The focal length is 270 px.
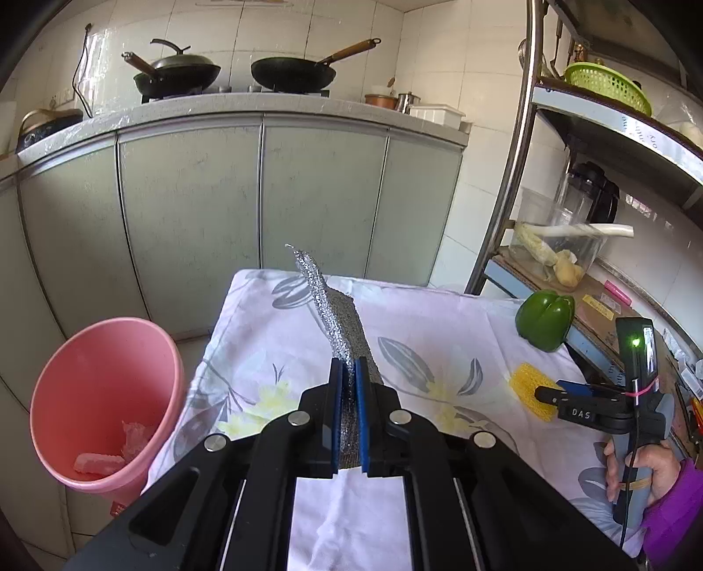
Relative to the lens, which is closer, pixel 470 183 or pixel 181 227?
pixel 181 227

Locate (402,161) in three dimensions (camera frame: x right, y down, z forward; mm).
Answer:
(181, -465, 828)

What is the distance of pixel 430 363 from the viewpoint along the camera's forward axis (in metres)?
0.295

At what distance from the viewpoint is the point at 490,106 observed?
0.733 m

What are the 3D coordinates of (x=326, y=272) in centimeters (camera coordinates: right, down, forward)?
(-8.0, -9.0, 95.3)

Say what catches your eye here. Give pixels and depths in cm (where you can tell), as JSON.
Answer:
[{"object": "pink bin", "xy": [101, 404]}, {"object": "foam net", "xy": [530, 389]}, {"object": "floral tablecloth", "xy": [431, 334], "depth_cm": 33.5}, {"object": "metal rack", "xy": [510, 176], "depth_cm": 43.0}]

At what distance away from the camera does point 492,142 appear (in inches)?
31.03

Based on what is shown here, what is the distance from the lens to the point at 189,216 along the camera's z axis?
61.3 cm

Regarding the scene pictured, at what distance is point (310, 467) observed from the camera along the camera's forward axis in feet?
0.204

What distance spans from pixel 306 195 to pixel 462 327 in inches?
23.59

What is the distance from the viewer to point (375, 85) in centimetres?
99.6

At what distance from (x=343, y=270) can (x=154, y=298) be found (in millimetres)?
663

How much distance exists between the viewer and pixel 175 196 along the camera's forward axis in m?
0.564

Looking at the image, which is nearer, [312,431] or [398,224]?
[312,431]

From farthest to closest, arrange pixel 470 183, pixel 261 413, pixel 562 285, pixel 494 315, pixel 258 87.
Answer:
pixel 470 183
pixel 258 87
pixel 562 285
pixel 494 315
pixel 261 413

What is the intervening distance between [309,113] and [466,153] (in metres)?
0.660

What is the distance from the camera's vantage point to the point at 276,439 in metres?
0.063

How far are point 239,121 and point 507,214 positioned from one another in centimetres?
66.4
